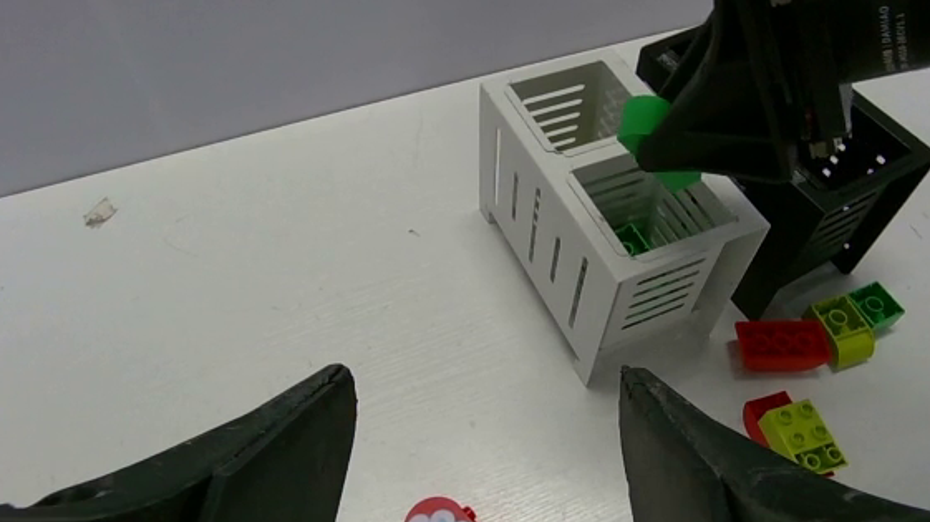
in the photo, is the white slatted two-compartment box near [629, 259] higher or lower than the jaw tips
Higher
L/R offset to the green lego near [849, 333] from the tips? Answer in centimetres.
Right 25 centimetres
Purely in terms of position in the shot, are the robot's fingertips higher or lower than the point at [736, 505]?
Higher
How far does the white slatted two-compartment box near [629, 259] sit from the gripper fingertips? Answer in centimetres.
About 24 centimetres
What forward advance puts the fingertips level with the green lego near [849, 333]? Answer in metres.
About 0.20 metres
